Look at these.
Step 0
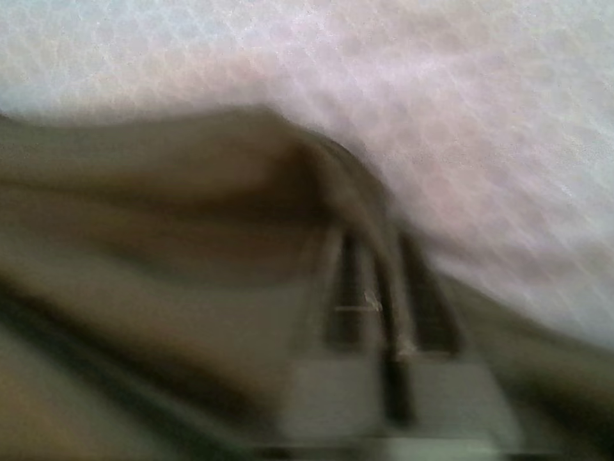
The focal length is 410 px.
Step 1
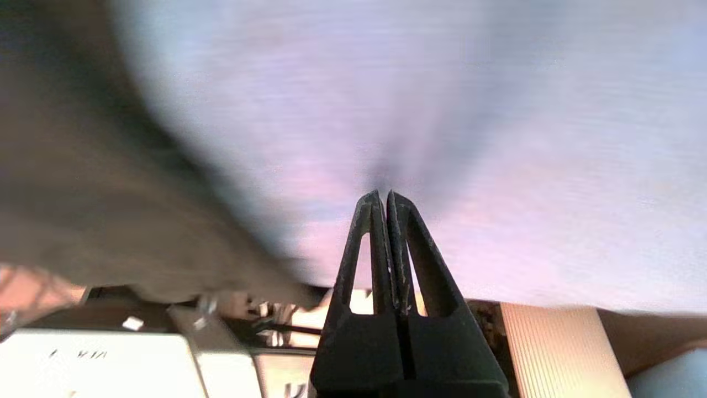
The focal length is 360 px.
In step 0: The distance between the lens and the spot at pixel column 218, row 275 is 15.4 centimetres.
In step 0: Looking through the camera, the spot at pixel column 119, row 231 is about 16.3 centimetres away.
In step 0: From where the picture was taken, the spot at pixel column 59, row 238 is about 16.5 centimetres away.
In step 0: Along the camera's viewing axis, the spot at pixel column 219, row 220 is 15.6 centimetres out.
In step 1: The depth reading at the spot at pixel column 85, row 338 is 37.0 centimetres.
